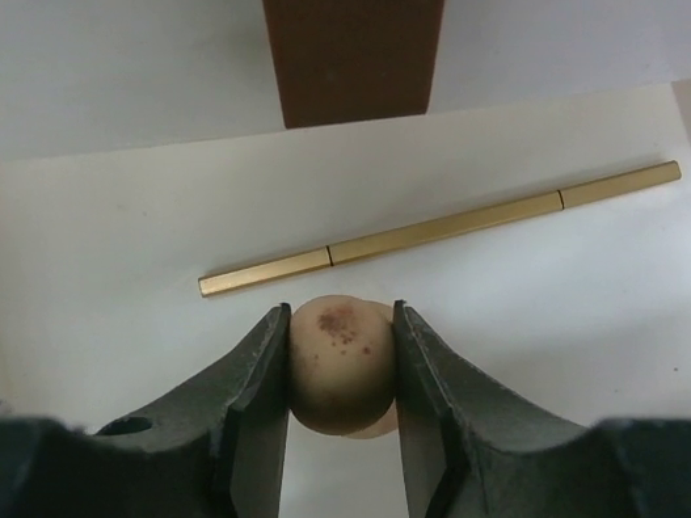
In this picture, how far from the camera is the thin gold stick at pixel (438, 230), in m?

roughly 0.175 m

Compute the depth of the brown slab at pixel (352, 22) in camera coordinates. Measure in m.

roughly 0.062 m

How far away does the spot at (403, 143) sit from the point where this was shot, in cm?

roughly 17.8 cm

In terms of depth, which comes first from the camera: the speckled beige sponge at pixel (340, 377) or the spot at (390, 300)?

the speckled beige sponge at pixel (340, 377)

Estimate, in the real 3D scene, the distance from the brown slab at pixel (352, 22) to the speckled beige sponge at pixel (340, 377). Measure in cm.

roughly 7.6 cm

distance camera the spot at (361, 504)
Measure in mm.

roughly 172 mm

